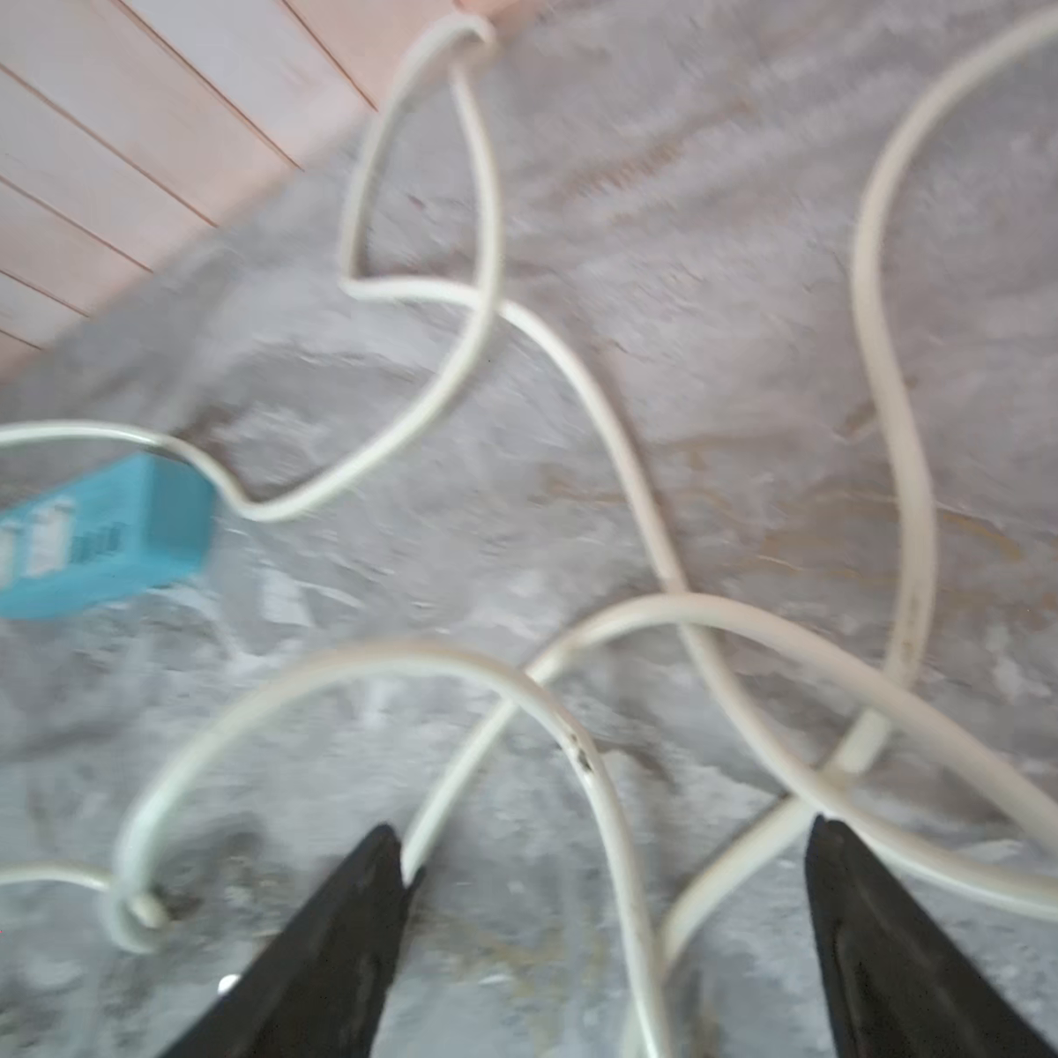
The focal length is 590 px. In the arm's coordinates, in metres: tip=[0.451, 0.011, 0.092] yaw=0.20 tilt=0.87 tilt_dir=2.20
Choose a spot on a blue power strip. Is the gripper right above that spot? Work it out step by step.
Blue power strip: at (115, 534)
Spot straight below the gripper: (740, 803)
Offset right in the picture: about -0.278 m
Offset up in the picture: about 0.093 m
Picture right, in the arm's axes = (cos(yaw), sin(yaw)) = (cos(0.20), sin(0.20)) = (0.980, 0.199)
Picture up, in the arm's axes = (-sin(yaw), cos(yaw)) = (-0.199, 0.980)
Move = offset right * picture right + offset up * picture up = -0.278 * (0.980, 0.199) + 0.093 * (-0.199, 0.980) = (-0.291, 0.036) m
Target = tip + move = (0.451, 0.011) + (-0.291, 0.036) = (0.160, 0.047) m
Distance to move = sqrt((-0.291)^2 + 0.036^2) = 0.293 m
Lined up (within 0.02 m)? 0.293 >= 0.02, so no
